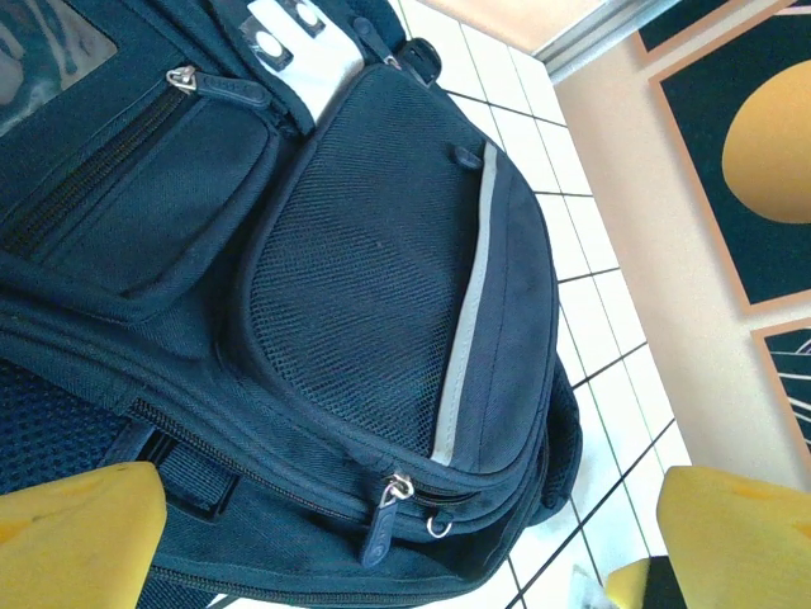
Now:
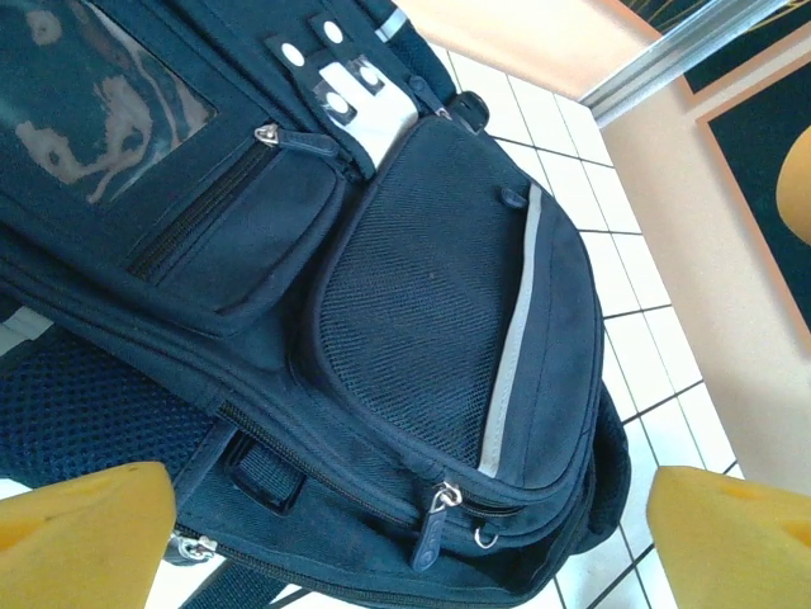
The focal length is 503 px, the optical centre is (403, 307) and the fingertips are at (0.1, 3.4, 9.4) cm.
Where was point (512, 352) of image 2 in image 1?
[466, 328]
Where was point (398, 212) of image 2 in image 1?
[341, 173]
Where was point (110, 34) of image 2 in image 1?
out of view
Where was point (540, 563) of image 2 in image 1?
[494, 546]
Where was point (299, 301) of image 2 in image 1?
[226, 277]
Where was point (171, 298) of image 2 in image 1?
[61, 279]
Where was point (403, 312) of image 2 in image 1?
[347, 287]
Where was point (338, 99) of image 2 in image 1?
[271, 40]
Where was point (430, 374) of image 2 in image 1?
[378, 356]
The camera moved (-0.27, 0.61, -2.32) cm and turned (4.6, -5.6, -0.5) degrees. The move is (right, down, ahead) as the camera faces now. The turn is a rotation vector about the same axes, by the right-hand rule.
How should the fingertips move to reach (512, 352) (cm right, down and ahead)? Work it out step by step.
Match in image 1: (466, 328)
Lens distortion: small
With the camera's turn undone = (466, 328) rotated by (-4.6, 5.6, 0.5) degrees = (517, 370)
Shift in y = 370 - 352 = 18 px
Pixels from centre = 370 - 307 = 63 px
Depth = (focal length * move down - pixels from centre * move ahead) / shift = (503 * 0.61 - 63 * (-2.32)) / 18 = (306.83 - (-146.16)) / 18 = 452.99 / 18 = 25.2 cm
Right of the camera = (x - centre x) * depth / focal length = (512 - 403) * 25.2 / 503 = 5.5 cm
Down from the camera = (y - centre y) * depth / focal length = (352 - 307) * 25.2 / 503 = 2.3 cm
From the fingertips = (right, down, depth) - fingertips = (5.5, 2.3, 25.2) - (0.1, 3.4, 9.4) = (5.4, -1.1, 15.8) cm
Between the fingers? no
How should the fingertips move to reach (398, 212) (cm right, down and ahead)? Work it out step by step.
Match in image 1: (341, 173)
Lens distortion: small
With the camera's turn undone = (341, 173) rotated by (-4.6, 5.6, 0.5) degrees = (392, 216)
Shift in x = 392 - 398 = -6 px, too small to triangulate
Estimated depth ≈ 26.1 cm
Right of the camera = (x - centre x) * depth / focal length = (398 - 403) * 26.1 / 503 = -0.3 cm
Down from the camera = (y - centre y) * depth / focal length = (212 - 307) * 26.1 / 503 = -4.9 cm
From the fingertips = (right, down, depth) - fingertips = (-0.3, -4.9, 26.1) - (0.1, 3.4, 9.4) = (-0.4, -8.3, 16.7) cm
Between the fingers? no
